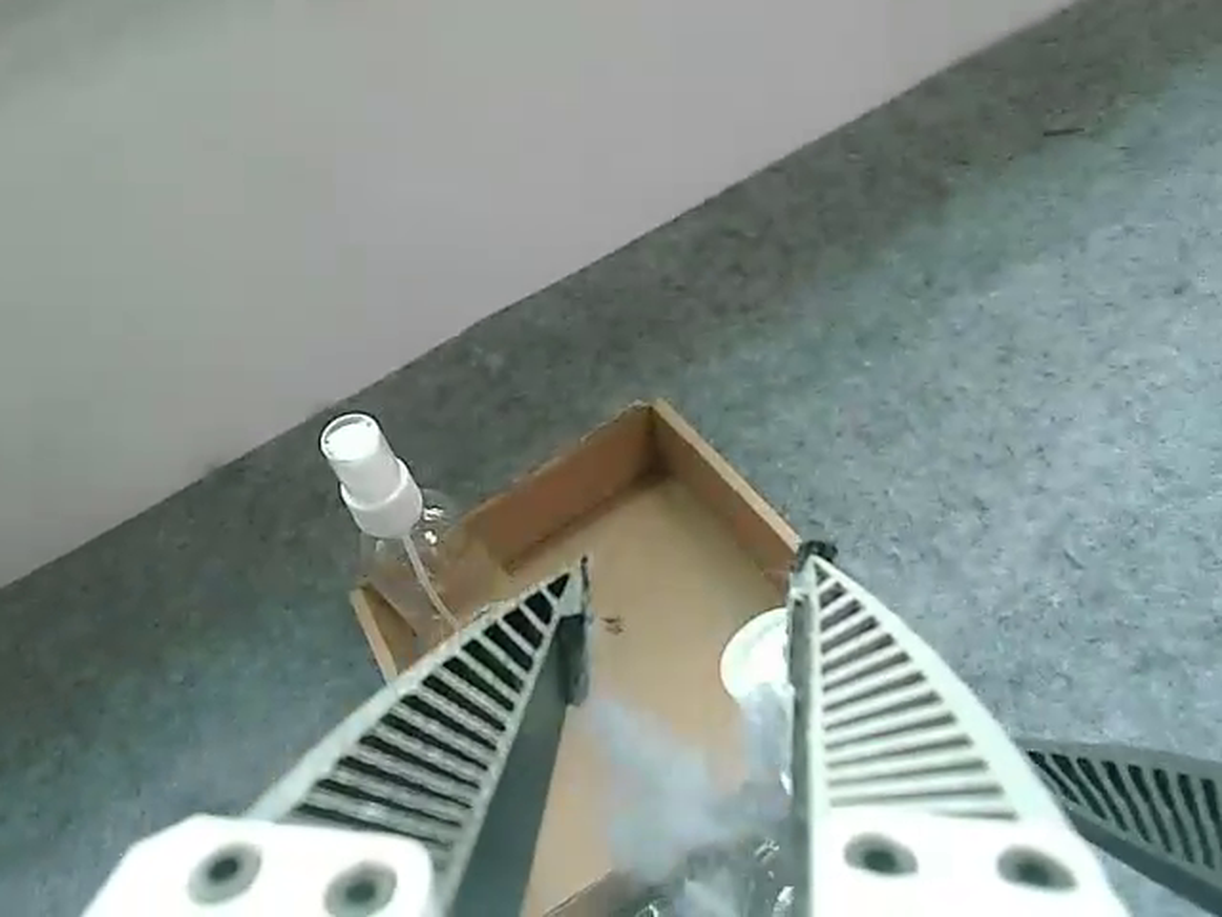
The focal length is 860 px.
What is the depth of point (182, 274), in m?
0.41
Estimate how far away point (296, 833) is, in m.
0.08
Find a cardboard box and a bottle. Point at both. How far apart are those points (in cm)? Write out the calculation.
Cardboard box: pixel (690, 553), depth ≈ 37.3 cm
Bottle: pixel (434, 574), depth ≈ 30.6 cm
Offset across the image ≈ 9.7 cm
Depth offset = 37.3 − 30.6 = 6.7 cm
Distance = √(offset across the image² + depth offset²) = √(9.7² + 6.7²) = 11.8 cm
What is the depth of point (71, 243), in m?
0.37
